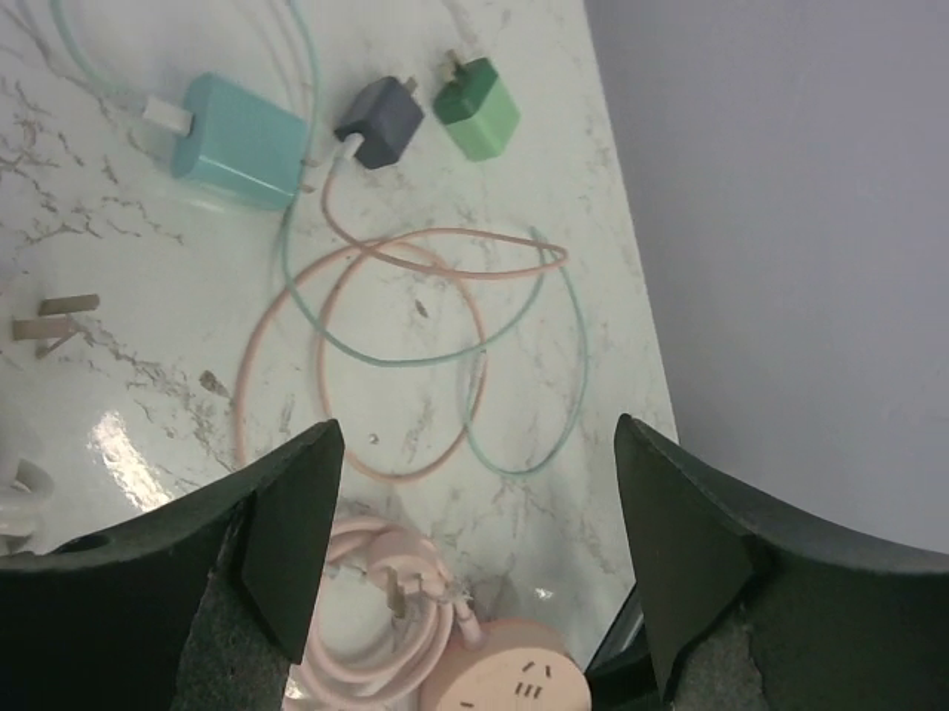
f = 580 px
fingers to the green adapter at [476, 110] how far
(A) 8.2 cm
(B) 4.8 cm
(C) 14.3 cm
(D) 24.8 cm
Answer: D
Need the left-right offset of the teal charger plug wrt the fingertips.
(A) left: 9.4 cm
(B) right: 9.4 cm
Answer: A
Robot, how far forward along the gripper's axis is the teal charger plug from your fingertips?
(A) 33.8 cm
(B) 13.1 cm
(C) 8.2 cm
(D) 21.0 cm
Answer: B
